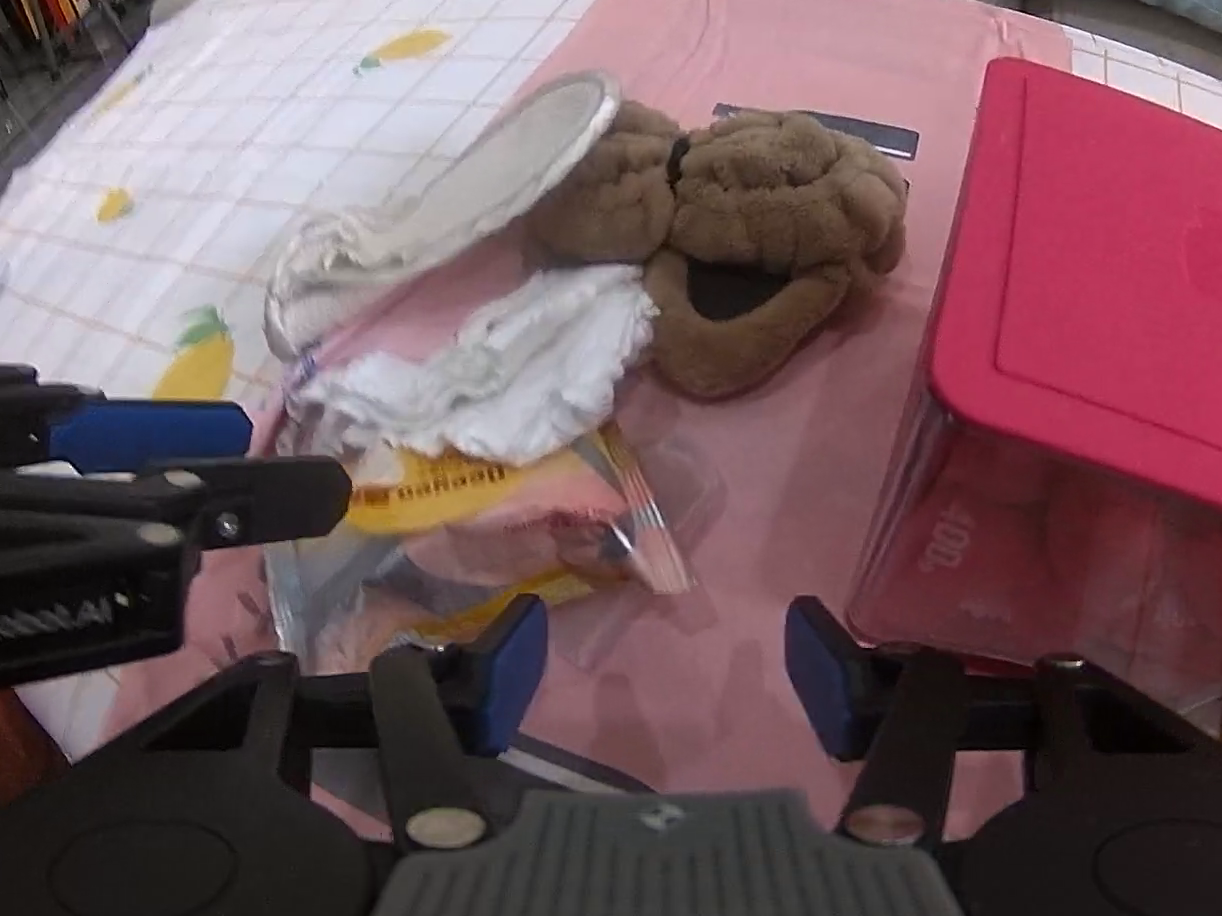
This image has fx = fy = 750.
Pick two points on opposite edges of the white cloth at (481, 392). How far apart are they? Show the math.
Physical span ≈ 9.9 cm
Edges: (363, 446), (655, 313)
Span in the image = √((655 - 363)² + (446 - 313)²) = 321 px
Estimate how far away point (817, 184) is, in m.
0.237
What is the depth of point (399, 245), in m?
0.236
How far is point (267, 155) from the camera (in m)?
0.375
